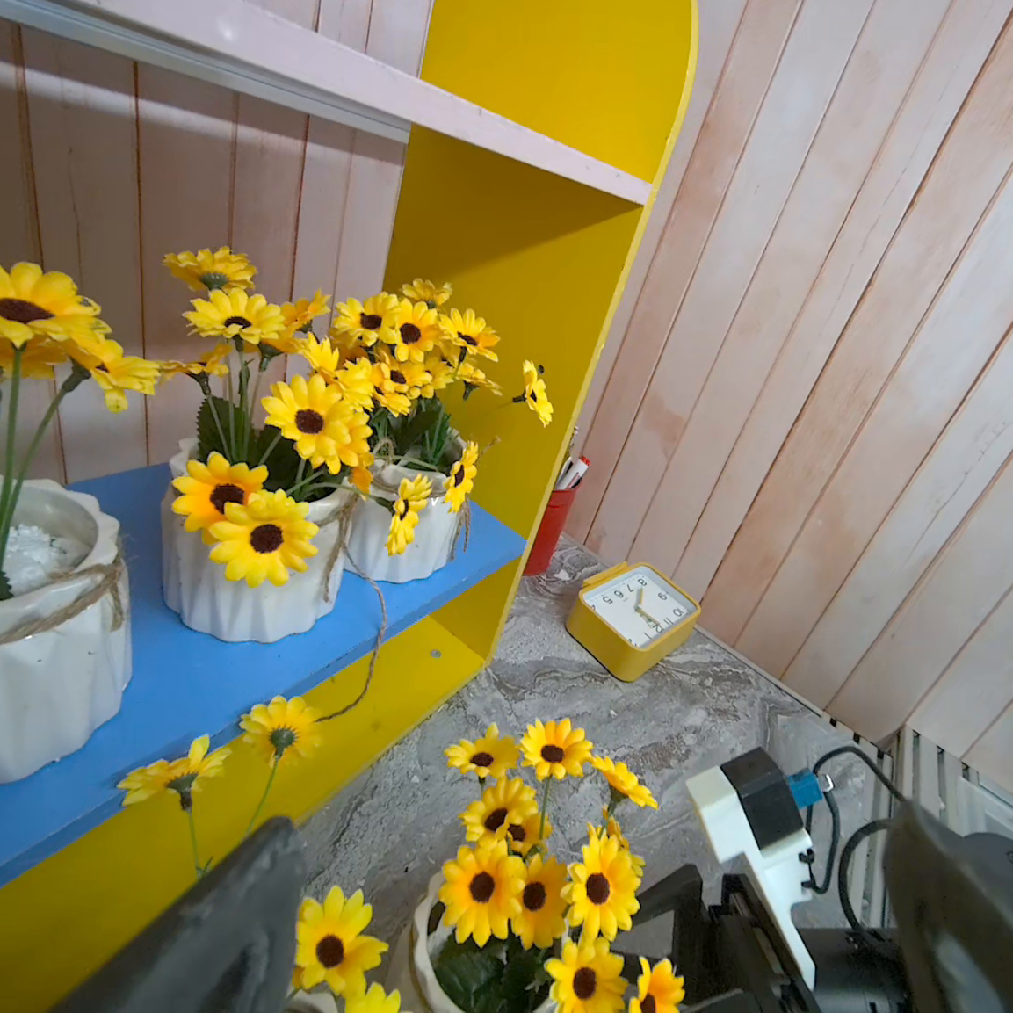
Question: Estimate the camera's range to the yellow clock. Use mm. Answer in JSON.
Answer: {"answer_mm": 647}

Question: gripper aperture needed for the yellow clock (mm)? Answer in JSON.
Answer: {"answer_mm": 112}

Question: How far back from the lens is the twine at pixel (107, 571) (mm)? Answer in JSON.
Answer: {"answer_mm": 227}

